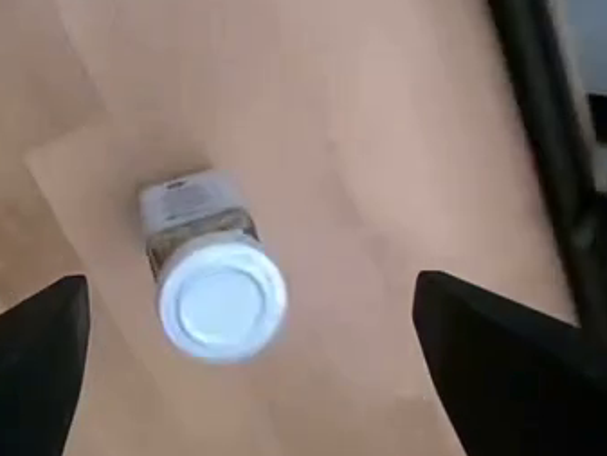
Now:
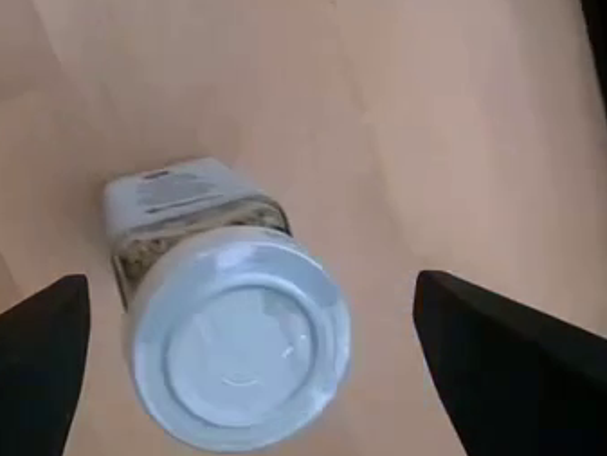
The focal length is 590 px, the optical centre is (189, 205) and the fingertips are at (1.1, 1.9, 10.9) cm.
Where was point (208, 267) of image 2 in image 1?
[200, 259]
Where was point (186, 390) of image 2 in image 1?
[192, 328]
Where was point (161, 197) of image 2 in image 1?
[176, 206]
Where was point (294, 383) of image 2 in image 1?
[254, 321]
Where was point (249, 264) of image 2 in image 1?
[224, 257]
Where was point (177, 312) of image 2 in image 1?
[184, 285]
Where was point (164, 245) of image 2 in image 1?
[176, 243]
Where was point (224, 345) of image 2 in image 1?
[212, 302]
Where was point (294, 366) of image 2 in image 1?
[253, 312]
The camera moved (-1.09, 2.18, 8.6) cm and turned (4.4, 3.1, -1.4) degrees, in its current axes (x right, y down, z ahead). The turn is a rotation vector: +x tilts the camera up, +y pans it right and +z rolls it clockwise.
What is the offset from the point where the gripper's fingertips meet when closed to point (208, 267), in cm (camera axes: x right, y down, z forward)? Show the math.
In image 1: (200, 259)
Lens distortion: small
Without the rotation = (200, 259) rotated by (-4.4, -3.1, 1.4) degrees = (166, 305)
Parallax in x = 166 - 208 = -42 px
Pixels from centre = 166 - 189 = -23 px
Depth = (focal length × move right - pixels from centre × move ahead) / parallax = (590 × (-1.09) - (-23) × 8.6) / (-42) = (-643.1 - (-197.8)) / (-42) = -445.3 / (-42) = 10.6 cm
Right of the camera = (x - centre x) × depth / focal length = (208 - 189) × 10.6 / 590 = 0.3 cm
Down from the camera = (y - centre y) × depth / focal length = (267 - 205) × 10.6 / 590 = 1.1 cm
Offset = (right, down, depth) - fingertips = (0.3, 1.1, 10.6) - (1.1, 1.9, 10.9) = (-0.8, -0.8, -0.3) cm
Would closing now pinch that exact spot? yes
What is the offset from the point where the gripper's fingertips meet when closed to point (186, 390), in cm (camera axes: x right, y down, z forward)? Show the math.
In image 1: (192, 328)
Lens distortion: small
Without the rotation = (192, 328) rotated by (-4.4, -3.1, 1.4) degrees = (156, 376)
Parallax in x = 156 - 186 = -30 px
Pixels from centre = 156 - 189 = -33 px
Depth = (focal length × move right - pixels from centre × move ahead) / parallax = (590 × (-1.09) - (-33) × 8.6) / (-30) = (-643.1 - (-283.8)) / (-30) = -359.3 / (-30) = 12.0 cm
Right of the camera = (x - centre x) × depth / focal length = (186 - 189) × 12.0 / 590 = -0.1 cm
Down from the camera = (y - centre y) × depth / focal length = (390 - 205) × 12.0 / 590 = 3.8 cm
Offset = (right, down, depth) - fingertips = (-0.1, 3.8, 12.0) - (1.1, 1.9, 10.9) = (-1.2, 1.9, 1.1) cm
Would closing now pinch that exact spot? no
